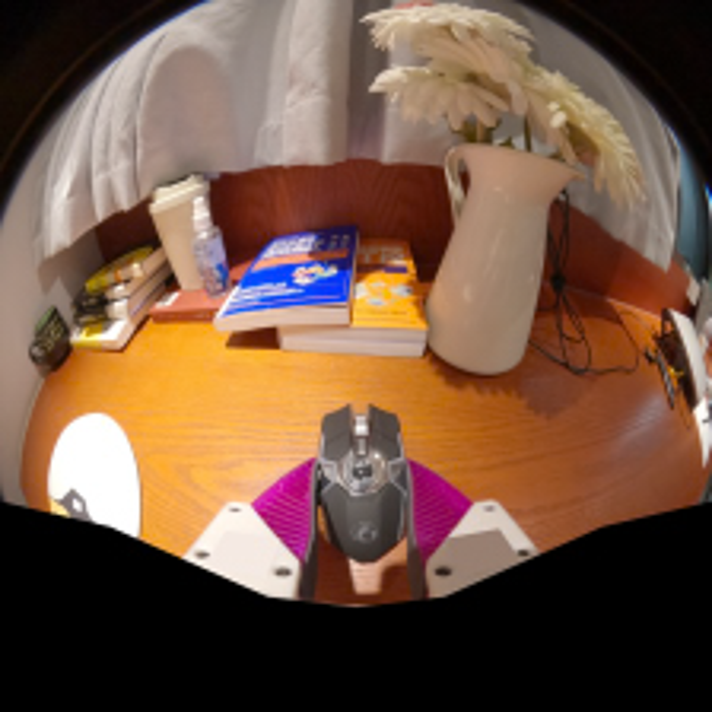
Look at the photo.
Pixel <545, 373> and pixel <395, 259>: distance? Use metres. Answer: About 0.24 m
Give the depth of pixel <532, 252> relative to the camera. Use metres. Answer: About 0.19 m
Can you tell how far pixel <208, 465> is from the camera? Use metres. Answer: About 0.20 m
Depth reading at pixel <201, 557>? Use metres. Answer: About 0.06 m
